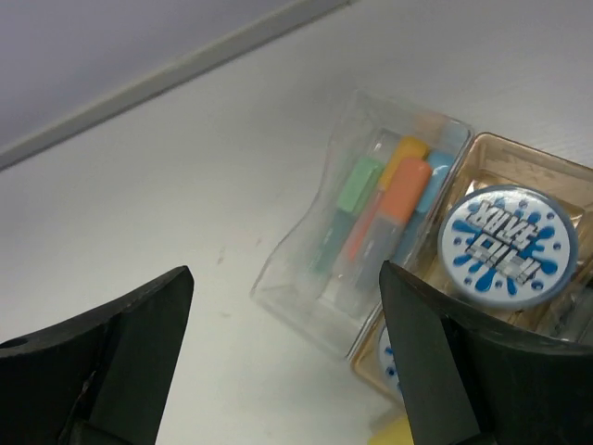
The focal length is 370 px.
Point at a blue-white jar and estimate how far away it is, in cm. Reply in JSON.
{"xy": [508, 245], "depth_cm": 18.1}
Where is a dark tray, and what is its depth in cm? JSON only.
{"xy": [519, 153], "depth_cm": 19.1}
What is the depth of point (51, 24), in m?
0.32
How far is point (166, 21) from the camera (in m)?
0.33
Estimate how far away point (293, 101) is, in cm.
32.5
